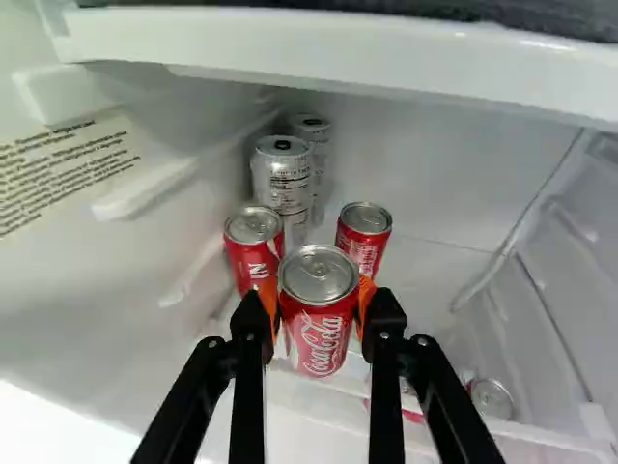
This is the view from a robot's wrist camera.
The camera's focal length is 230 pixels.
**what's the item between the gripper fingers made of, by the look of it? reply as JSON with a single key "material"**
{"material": "metal"}

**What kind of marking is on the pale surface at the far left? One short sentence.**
It has several slanted lines of small dark printed text.

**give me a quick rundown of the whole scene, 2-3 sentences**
A black two-fingered gripper with orange tips is at a red Coca-Cola can inside what looks like a white fridge. Other red cans and a couple of silver ones stand behind it, and another can is low on the right. There's printed text on the left side and a white shelf edge across the top.

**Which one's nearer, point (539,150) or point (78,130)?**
point (78,130)

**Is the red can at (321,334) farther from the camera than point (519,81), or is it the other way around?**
red can at (321,334)

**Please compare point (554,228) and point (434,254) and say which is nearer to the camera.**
point (554,228)

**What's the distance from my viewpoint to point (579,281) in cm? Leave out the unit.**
25.0

